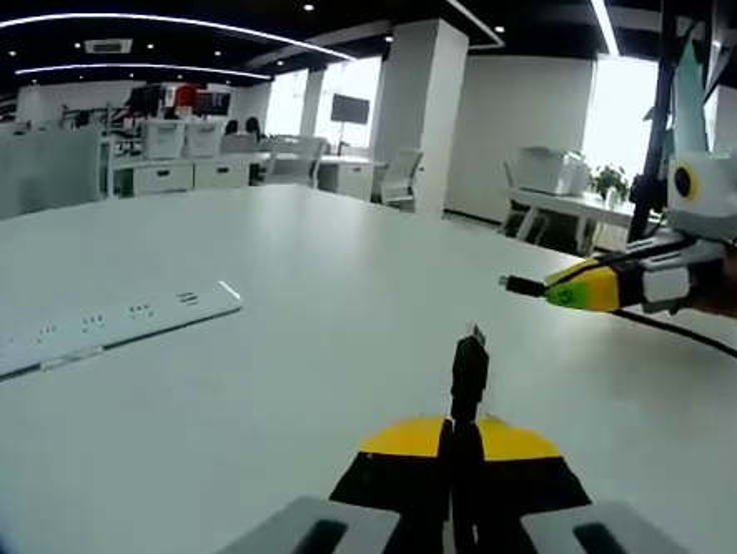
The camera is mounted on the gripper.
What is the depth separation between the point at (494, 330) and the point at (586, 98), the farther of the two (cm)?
About 320.5 centimeters
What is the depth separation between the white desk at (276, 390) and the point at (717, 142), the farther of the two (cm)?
About 217.2 centimeters
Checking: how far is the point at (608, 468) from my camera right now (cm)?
About 11.9 centimeters
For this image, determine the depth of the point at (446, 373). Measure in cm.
About 20.3 centimeters
